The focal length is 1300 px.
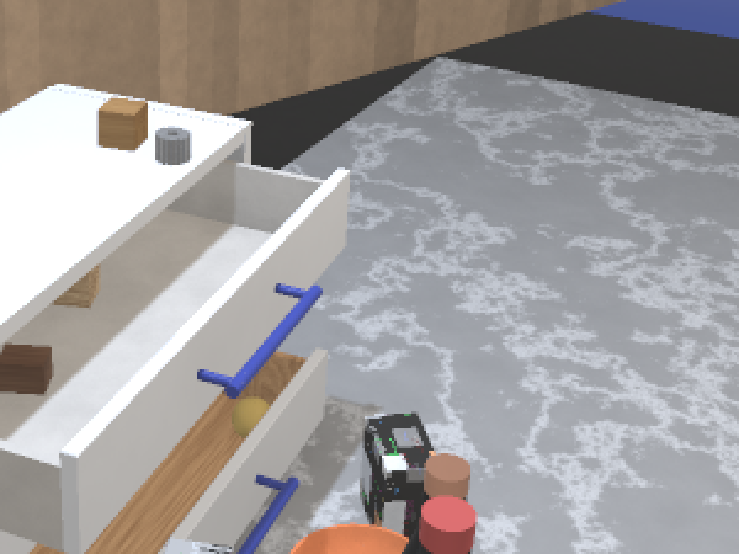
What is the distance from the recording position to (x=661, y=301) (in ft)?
5.16

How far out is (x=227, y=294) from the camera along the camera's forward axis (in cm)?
94.5

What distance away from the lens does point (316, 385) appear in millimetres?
1237

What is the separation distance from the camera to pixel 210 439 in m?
1.24

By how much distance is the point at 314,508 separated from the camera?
1.19 meters
